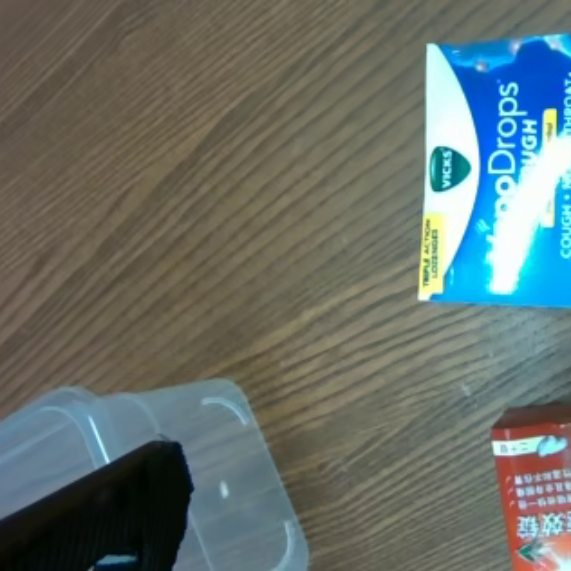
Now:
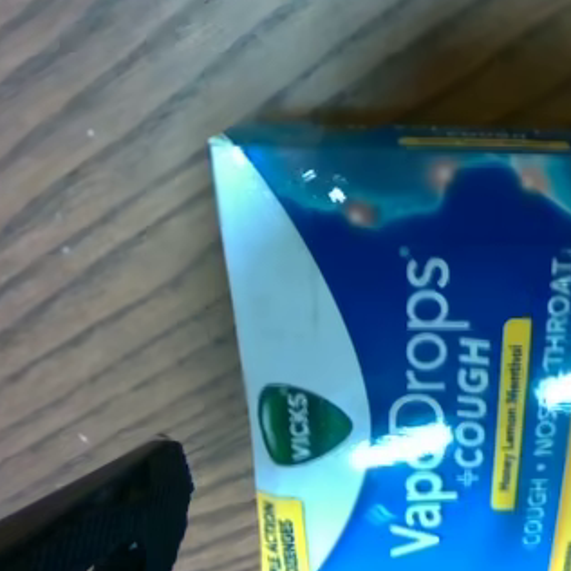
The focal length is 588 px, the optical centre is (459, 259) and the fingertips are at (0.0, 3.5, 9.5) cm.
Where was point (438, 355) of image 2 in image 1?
[512, 128]
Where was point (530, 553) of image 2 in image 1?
[566, 262]
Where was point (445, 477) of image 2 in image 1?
[515, 200]
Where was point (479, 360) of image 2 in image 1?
[532, 131]
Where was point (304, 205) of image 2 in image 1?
[458, 64]
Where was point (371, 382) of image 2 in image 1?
[481, 143]
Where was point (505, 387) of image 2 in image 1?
[544, 144]
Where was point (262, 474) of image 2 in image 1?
[427, 199]
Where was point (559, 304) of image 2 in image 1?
[569, 100]
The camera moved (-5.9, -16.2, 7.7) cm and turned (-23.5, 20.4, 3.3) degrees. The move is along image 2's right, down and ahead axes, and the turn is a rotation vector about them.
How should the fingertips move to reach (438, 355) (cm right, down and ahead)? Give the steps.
Match in image 1: (512, 128)
Lens distortion: small
With the camera's turn undone = (512, 128) rotated by (23.5, -20.4, -3.3) degrees = (266, -181)
Shift in y = -181 − 355 = -536 px
Pixels from centre = -181 − 259 = -440 px
Depth = (focal length × move down − pixels from centre × move ahead) / shift = (588 × (-16.2) − (-440) × 7.7) / (-536) = (-9525.6 − (-3388)) / (-536) = -6137.6 / (-536) = 11.5 cm
Right of the camera = (x − centre x) × depth / focal length = (438 − 459) × 11.5 / 588 = -0.4 cm
Down from the camera = (y − centre y) × depth / focal length = (355 − 259) × 11.5 / 588 = 1.9 cm
Offset = (right, down, depth) − fingertips = (-0.4, 1.9, 11.5) − (0.0, 3.5, 9.5) = (-0.4, -1.6, 2.0) cm
Would closing now pinch that exact spot? no
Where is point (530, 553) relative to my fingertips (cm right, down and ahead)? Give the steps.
Match in image 1: (566, 262)
Lens distortion: small
With the camera's turn undone = (566, 262) rotated by (23.5, -20.4, -3.3) degrees = (344, 4)
Shift in y = 4 − 553 = -549 px
Pixels from centre = 4 − 259 = -255 px
Depth = (focal length × move down − pixels from centre × move ahead) / shift = (588 × (-16.2) − (-255) × 7.7) / (-549) = (-9525.6 − (-1963.5)) / (-549) = -7562.1 / (-549) = 13.8 cm
Right of the camera = (x − centre x) × depth / focal length = (530 − 459) × 13.8 / 588 = 1.7 cm
Down from the camera = (y − centre y) × depth / focal length = (553 − 259) × 13.8 / 588 = 6.9 cm
Offset = (right, down, depth) − fingertips = (1.7, 6.9, 13.8) − (0.0, 3.5, 9.5) = (1.7, 3.4, 4.3) cm
Would closing now pinch that exact spot? no
